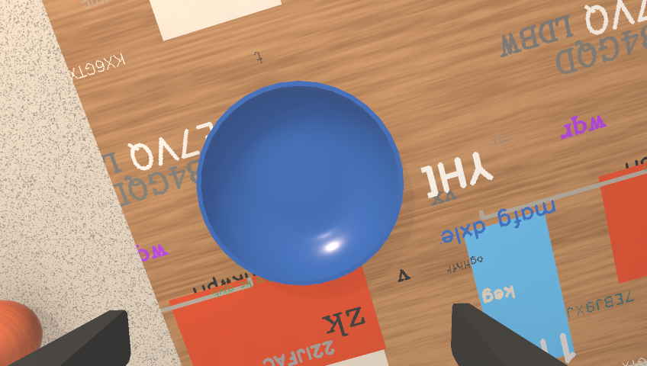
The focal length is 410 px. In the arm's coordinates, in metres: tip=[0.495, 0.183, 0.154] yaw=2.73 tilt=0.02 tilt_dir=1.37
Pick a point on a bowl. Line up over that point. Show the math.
Bowl: pixel (300, 183)
Where the gripper would land: (306, 209)
Offset right in the picture ≈ -0.004 m
Offset up in the picture ≈ 0.018 m
Picture right, in the arm's axes = (cos(yaw), sin(yaw)) = (cos(2.73), sin(2.73)) = (-0.916, 0.400)
Picture up, in the arm's axes = (-sin(yaw), cos(yaw)) = (-0.400, -0.916)
Move = offset right * picture right + offset up * picture up = -0.004 * (-0.916, 0.400) + 0.018 * (-0.400, -0.916) = (-0.004, -0.018) m
Goal = tip + move = (0.495, 0.183) + (-0.004, -0.018) = (0.491, 0.165) m
Distance to move = sqrt((-0.004)^2 + (-0.018)^2) = 0.018 m
Already lined up (within 0.02 m)? 0.018 < 0.02, so yes
